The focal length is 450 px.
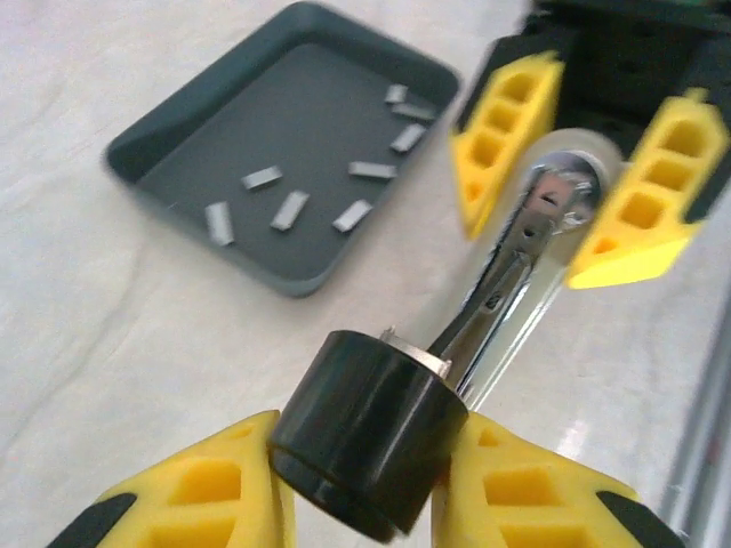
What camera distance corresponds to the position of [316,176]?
0.38 m

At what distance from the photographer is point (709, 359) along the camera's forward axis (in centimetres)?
35.1

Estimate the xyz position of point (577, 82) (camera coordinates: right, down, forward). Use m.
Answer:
(0.086, -0.076, 0.174)

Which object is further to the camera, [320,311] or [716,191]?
[320,311]

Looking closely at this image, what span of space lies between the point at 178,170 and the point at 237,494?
343mm

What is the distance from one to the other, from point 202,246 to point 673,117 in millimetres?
295

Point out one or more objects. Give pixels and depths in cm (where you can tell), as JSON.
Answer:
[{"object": "dark tray", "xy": [286, 274]}, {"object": "table", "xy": [102, 353], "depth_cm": 29.0}, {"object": "stapler", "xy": [371, 429], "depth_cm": 6.4}]

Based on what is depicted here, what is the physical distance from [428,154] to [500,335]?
0.29 meters

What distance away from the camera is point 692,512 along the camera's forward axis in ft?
0.96

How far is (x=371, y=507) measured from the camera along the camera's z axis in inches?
2.42

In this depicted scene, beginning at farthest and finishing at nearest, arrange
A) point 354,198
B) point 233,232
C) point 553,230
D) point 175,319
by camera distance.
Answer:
point 354,198
point 233,232
point 175,319
point 553,230

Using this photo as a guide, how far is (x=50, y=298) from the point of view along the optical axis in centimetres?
30.1

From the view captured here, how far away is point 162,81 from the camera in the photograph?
0.41 metres

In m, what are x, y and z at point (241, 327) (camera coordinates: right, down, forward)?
(-0.081, 0.036, 0.311)

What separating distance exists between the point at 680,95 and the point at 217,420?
0.910 ft

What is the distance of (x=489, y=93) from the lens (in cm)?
15.7

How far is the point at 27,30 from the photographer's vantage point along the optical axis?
416 millimetres

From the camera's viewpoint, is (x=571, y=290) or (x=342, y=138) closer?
(x=571, y=290)
